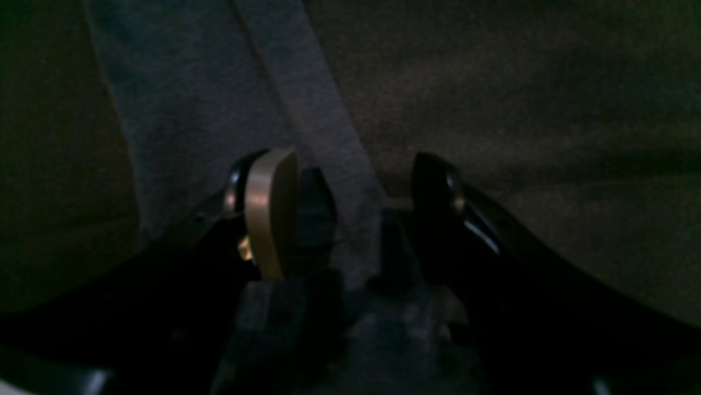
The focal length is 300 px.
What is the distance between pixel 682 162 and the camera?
0.397 ft

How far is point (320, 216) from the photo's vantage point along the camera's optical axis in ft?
0.44

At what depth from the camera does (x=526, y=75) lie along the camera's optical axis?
128 millimetres

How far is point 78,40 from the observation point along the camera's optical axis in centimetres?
15.2

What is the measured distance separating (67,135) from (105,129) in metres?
0.02

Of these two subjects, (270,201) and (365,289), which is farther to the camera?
(365,289)

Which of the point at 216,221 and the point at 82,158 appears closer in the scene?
the point at 216,221

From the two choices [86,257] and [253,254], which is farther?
[86,257]

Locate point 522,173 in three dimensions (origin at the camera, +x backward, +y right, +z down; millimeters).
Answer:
(-129, 74, -10)

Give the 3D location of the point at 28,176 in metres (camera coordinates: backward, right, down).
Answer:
(-0.158, -0.173, -0.012)

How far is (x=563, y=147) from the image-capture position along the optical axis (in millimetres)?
127

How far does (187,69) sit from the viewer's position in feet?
0.47

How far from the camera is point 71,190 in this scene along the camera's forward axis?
0.15 meters

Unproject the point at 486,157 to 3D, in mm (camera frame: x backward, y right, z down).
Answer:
(-131, 59, -18)

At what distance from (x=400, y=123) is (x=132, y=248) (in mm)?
147

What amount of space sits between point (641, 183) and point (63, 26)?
284mm

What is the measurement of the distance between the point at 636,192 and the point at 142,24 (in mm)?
238

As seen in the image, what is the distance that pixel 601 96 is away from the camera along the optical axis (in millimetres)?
124

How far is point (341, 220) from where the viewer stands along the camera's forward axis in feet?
0.43

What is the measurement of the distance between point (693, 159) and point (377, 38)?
0.463 feet

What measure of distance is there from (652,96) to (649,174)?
3.2 cm
